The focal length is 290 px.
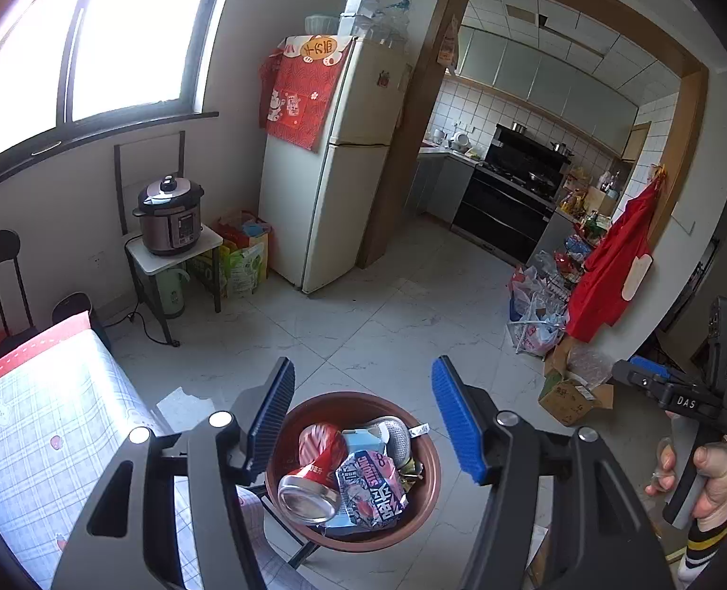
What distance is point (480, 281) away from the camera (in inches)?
90.60

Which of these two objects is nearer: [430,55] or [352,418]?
[352,418]

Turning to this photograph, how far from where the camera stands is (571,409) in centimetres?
126.7

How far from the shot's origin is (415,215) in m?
2.942

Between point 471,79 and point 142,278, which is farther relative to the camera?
point 471,79

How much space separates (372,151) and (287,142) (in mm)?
424

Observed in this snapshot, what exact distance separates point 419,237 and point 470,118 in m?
1.666

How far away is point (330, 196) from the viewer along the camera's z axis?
50.90 inches

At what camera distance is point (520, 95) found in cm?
210.5

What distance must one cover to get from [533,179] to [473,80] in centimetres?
124.5

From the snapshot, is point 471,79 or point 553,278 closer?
point 553,278

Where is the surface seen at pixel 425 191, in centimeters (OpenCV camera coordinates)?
(62.1, -104.6, 276.0)

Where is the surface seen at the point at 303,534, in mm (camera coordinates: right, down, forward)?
(-73, 294, 261)

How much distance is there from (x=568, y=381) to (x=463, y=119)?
294.0 cm

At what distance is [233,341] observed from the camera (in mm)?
1264

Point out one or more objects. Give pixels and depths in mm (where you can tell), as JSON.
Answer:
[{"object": "blue checked cloth", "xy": [47, 442]}, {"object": "fridge", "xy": [345, 163], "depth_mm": 1232}, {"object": "brown round bin", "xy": [428, 494], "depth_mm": 349}, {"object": "crushed red cola can", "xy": [314, 475]}, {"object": "small stand", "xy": [160, 262], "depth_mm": 918}, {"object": "pink-and-blue snack wrapper", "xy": [371, 484], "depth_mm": 344}]

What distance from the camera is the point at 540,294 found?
1896 mm

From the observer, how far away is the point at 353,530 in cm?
29.8
